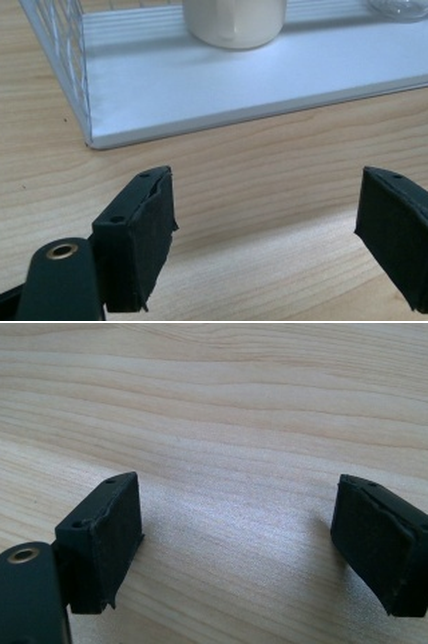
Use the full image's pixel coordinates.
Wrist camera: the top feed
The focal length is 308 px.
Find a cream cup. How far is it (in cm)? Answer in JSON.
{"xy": [233, 22], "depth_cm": 22.4}
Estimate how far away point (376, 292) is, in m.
0.154
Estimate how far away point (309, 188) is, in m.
0.189
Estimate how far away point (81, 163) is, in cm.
18.9
